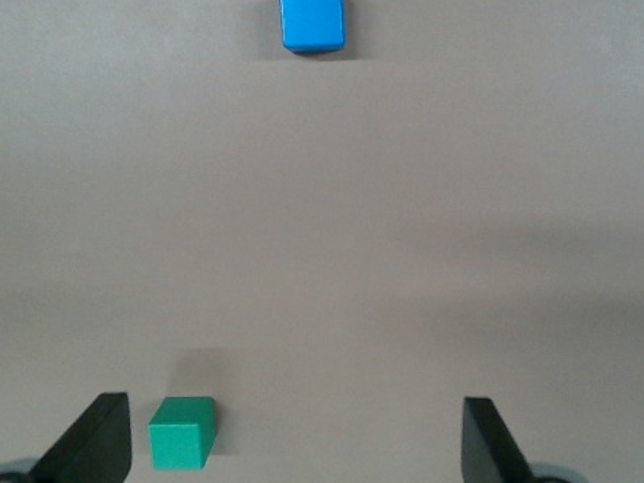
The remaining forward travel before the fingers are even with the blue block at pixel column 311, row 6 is 0.312 meters.
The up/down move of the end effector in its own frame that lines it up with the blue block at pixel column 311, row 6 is 0.184 meters up.
